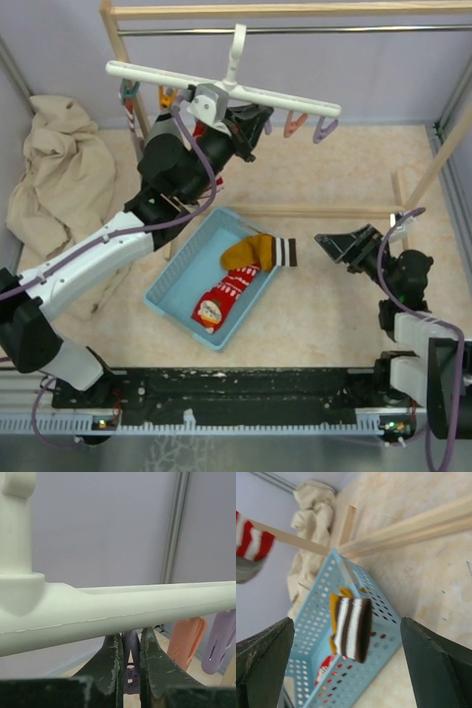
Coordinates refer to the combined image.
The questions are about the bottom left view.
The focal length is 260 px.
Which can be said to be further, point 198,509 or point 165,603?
point 198,509

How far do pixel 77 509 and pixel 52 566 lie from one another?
0.14m

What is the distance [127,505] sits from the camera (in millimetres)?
646

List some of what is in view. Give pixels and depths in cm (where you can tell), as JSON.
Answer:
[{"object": "purple peg", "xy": [132, 656]}, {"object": "orange peg", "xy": [188, 641], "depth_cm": 17.3}]

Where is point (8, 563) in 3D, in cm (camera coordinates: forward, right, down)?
(8.2, -3.3, -0.8)

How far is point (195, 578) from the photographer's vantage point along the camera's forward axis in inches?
30.21

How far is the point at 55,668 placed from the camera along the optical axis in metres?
0.71

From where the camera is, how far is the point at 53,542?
22.16 inches

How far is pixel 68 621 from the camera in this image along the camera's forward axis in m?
0.09

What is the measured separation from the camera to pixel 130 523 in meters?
0.68

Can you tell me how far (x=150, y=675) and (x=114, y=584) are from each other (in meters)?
0.65

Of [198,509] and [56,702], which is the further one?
[198,509]

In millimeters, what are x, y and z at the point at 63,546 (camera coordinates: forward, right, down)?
(581, -119, -94)

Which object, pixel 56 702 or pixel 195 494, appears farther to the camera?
pixel 195 494

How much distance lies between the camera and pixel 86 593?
10.2 centimetres

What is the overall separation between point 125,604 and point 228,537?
62.8cm

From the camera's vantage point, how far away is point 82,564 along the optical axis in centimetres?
63.2

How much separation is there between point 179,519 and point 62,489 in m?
0.35
